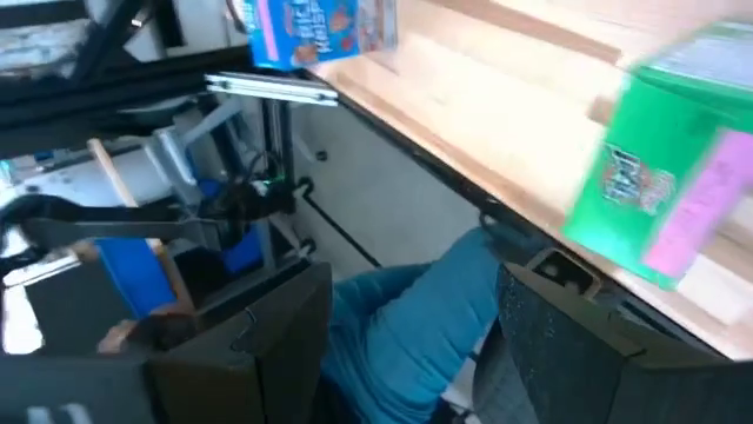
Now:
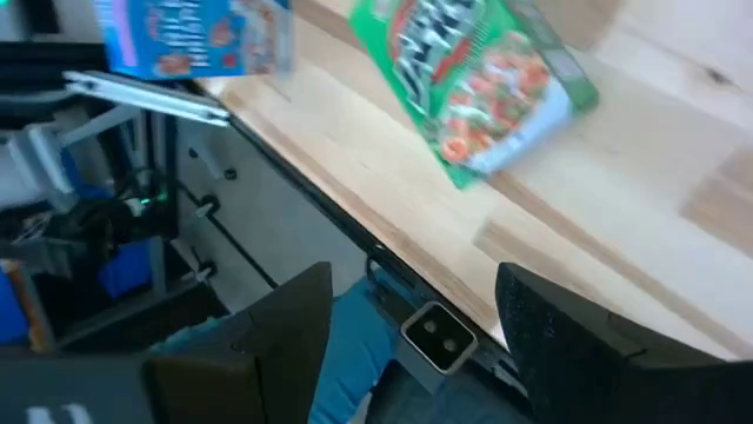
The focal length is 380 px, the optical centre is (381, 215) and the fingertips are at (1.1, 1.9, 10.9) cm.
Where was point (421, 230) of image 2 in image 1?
[538, 179]
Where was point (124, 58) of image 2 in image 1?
[268, 54]
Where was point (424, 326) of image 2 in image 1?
[545, 270]
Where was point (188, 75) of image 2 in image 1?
[316, 61]
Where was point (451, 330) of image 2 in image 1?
[572, 273]
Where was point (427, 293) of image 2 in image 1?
[545, 242]
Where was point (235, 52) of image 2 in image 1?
[351, 34]
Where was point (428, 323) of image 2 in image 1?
[550, 267]
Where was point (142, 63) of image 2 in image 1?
[282, 56]
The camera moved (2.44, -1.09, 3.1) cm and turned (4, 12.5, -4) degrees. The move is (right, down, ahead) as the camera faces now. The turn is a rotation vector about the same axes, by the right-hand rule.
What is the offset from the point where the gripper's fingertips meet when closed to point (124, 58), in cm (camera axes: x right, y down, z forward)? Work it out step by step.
Same point in image 1: (268, 54)
Lens distortion: small
With the camera's turn undone = (268, 54) rotated by (-4, -12.5, 4) degrees = (187, 61)
Parallax in x = 187 - 124 = 63 px
Pixels from centre = 187 - 381 = -194 px
Depth = (focal length * move right - pixels from centre * move ahead) / parallax = (380 * 2.44 - (-194) * 3.1) / 63 = (927.2 - (-601.4)) / 63 = 1528.6 / 63 = 24.3 cm
Right of the camera ~ -16.7 cm
Down from the camera ~ -10.2 cm
From the fingertips = (right, down, depth) - fingertips = (-16.7, -10.2, 24.3) - (1.1, 1.9, 10.9) = (-17.8, -12.1, 13.4) cm
If I closed now, would that point be between the fingertips? no
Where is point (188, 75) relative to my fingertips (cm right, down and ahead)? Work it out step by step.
Same point in image 1: (316, 61)
Lens distortion: small
With the camera's turn undone = (316, 61) rotated by (-4, -12.5, 4) degrees = (240, 76)
Parallax in x = 240 - 188 = 52 px
Pixels from centre = 240 - 381 = -141 px
Depth = (focal length * move right - pixels from centre * move ahead) / parallax = (380 * 2.44 - (-141) * 3.1) / 52 = (927.2 - (-437.1)) / 52 = 1364.3 / 52 = 26.2 cm
Right of the camera = (x - centre x) * depth / focal length = (188 - 381) * 26.2 / 380 = -13.3 cm
Down from the camera = (y - centre y) * depth / focal length = (75 - 215) * 26.2 / 380 = -9.7 cm
From the fingertips = (right, down, depth) - fingertips = (-13.3, -9.7, 26.2) - (1.1, 1.9, 10.9) = (-14.4, -11.6, 15.3) cm
If I closed now, would that point be between the fingertips? no
